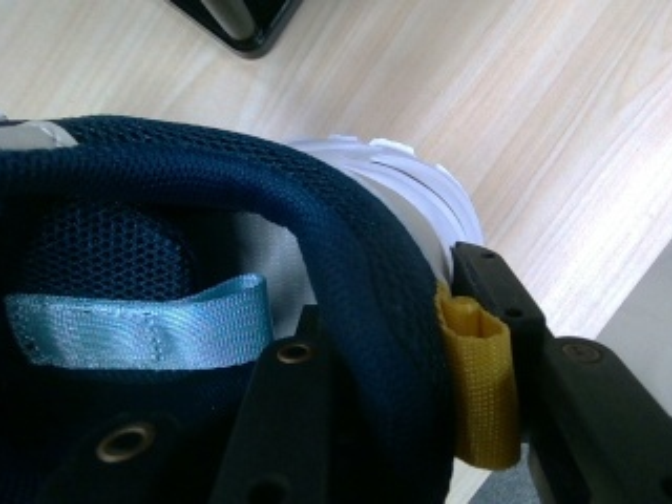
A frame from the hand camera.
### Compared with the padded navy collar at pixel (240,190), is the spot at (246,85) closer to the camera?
no

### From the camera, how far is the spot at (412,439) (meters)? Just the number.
0.064

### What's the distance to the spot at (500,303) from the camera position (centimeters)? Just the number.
8.0

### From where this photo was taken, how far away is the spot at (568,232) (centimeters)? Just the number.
24.5

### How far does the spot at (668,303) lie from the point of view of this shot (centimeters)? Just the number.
33.3

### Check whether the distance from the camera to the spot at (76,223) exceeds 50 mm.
yes

